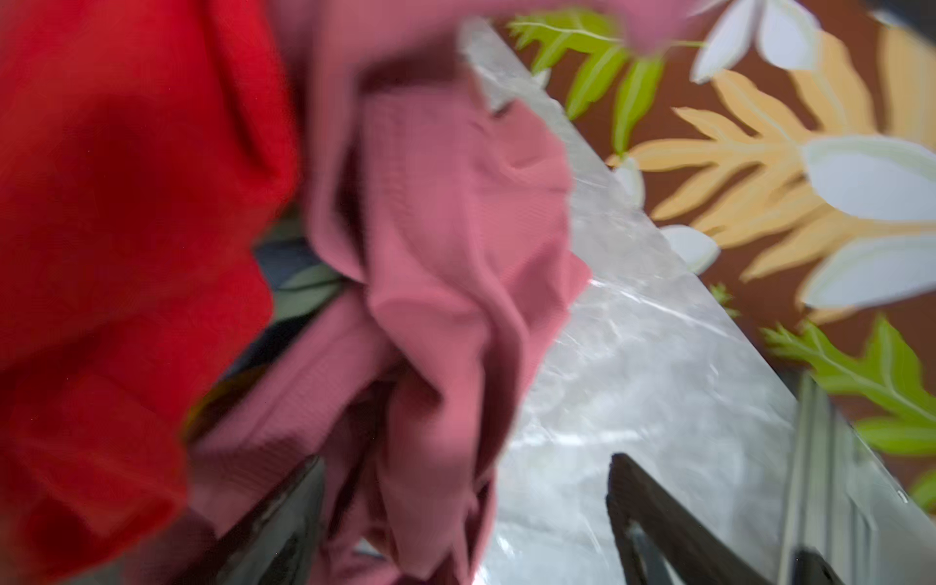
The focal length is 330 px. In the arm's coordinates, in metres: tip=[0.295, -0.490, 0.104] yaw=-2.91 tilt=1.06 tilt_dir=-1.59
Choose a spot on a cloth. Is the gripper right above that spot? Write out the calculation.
Cloth: at (115, 364)
Spot straight below the gripper: (450, 480)
Gap right in the image ≈ -0.078 m
Gap up in the image ≈ 0.015 m
Image right, in the arm's axes = (cos(yaw), sin(yaw)) = (cos(-2.91), sin(-2.91)) = (-0.973, -0.230)
Image up, in the arm's axes = (-sin(yaw), cos(yaw)) = (0.230, -0.973)
Move = gap right · image right + gap up · image up = -0.078 · (-0.973, -0.230) + 0.015 · (0.230, -0.973) = (0.079, 0.003) m
Goal = tip + move = (0.295, -0.490) + (0.079, 0.003) = (0.374, -0.487) m
Distance to move = √(0.079² + 0.003²) = 0.079 m
Lined up (within 0.02 m)? 0.079 ≥ 0.02, so no
